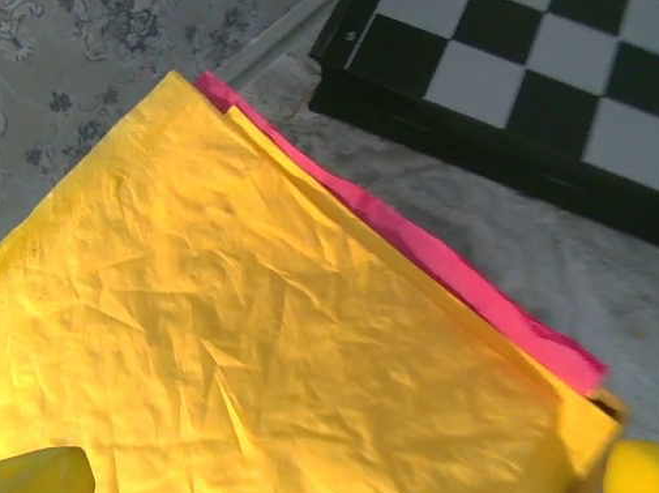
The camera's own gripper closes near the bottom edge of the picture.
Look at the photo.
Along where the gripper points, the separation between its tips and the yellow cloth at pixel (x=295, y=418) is 7 centimeters.
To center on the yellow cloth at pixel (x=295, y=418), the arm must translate left.
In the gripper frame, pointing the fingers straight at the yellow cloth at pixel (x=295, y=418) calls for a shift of 2 centimeters left and 5 centimeters down.
